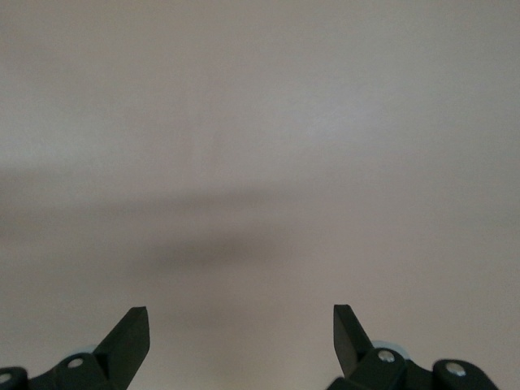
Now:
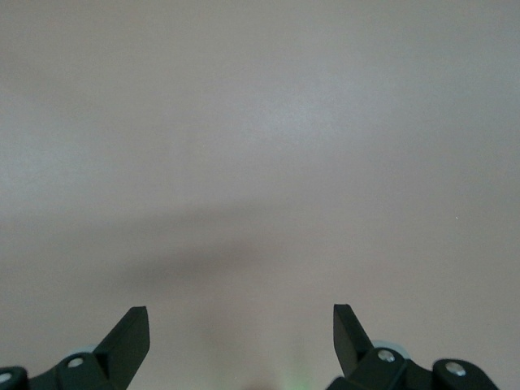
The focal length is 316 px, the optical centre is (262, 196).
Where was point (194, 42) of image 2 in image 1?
[229, 20]
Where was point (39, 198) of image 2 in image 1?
[36, 199]
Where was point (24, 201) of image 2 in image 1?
[19, 201]
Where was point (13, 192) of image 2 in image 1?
[7, 190]
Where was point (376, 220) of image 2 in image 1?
[441, 254]
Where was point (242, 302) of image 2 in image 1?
[266, 339]
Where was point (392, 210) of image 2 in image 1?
[462, 243]
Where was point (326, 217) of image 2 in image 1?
[377, 246]
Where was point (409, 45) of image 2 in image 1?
[508, 32]
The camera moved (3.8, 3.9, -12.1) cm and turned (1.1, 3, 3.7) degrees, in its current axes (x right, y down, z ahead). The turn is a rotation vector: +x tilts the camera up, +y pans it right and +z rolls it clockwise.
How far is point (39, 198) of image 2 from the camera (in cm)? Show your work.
Same point in image 1: (36, 199)
Lens distortion: small
Without the rotation = (36, 199) rotated by (-1.1, -3, -3.7) degrees = (11, 221)
Parallax in x = 11 - 39 = -28 px
Pixels from centre = 11 - 262 = -251 px
Depth = (focal length * move right - pixels from centre * move ahead) / parallax = (316 * 3.8 - (-251) * (-12.1)) / (-28) = (1200.8 - 3037.1) / (-28) = -1836.3 / (-28) = 65.6 cm
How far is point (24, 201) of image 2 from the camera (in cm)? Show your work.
Same point in image 1: (19, 201)
Lens distortion: small
Without the rotation = (19, 201) rotated by (-1.1, -3, -3.7) degrees = (-8, 224)
Parallax in x = -8 - 24 = -32 px
Pixels from centre = -8 - 262 = -270 px
Depth = (focal length * move right - pixels from centre * move ahead) / parallax = (316 * 3.8 - (-270) * (-12.1)) / (-32) = (1200.8 - 3267) / (-32) = -2066.2 / (-32) = 64.6 cm
